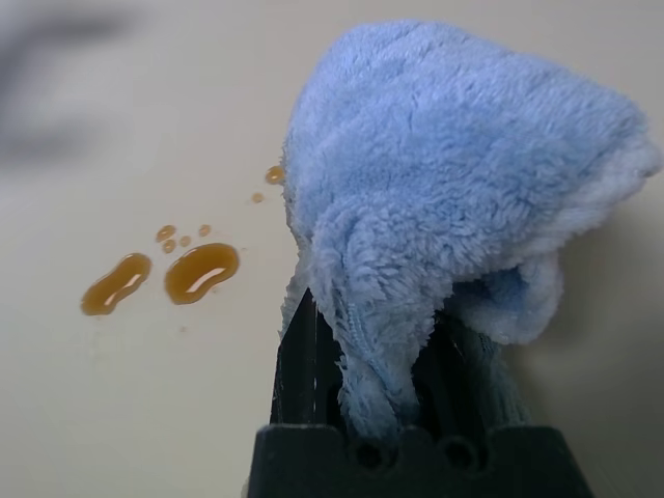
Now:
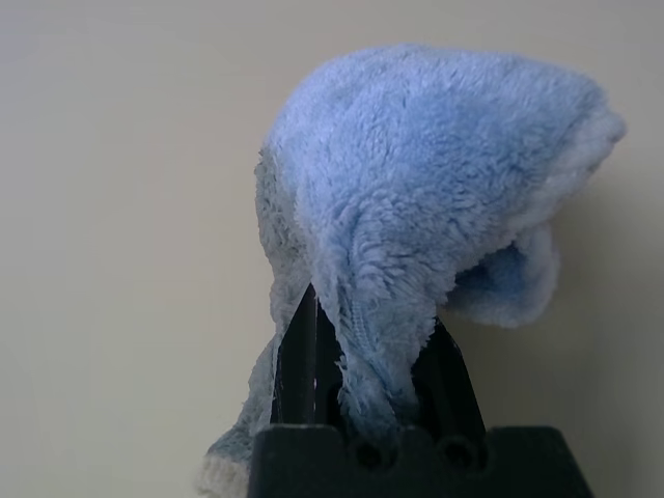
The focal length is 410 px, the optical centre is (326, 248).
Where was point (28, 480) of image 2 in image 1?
out of view
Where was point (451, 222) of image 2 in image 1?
moved
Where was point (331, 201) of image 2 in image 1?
moved
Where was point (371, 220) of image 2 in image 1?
moved
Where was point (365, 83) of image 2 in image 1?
moved
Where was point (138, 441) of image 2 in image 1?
out of view
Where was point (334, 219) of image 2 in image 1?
moved
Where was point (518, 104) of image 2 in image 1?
moved
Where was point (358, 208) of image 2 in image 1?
moved
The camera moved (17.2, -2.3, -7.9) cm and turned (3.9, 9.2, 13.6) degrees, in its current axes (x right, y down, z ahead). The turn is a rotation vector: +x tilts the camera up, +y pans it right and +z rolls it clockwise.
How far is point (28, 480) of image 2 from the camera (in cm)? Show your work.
In image 1: out of view, so can't triangulate
Depth by eye: about 17.6 cm
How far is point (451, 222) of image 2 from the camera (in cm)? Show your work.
In image 1: it moved, so can't triangulate
Depth by eye: about 8.4 cm
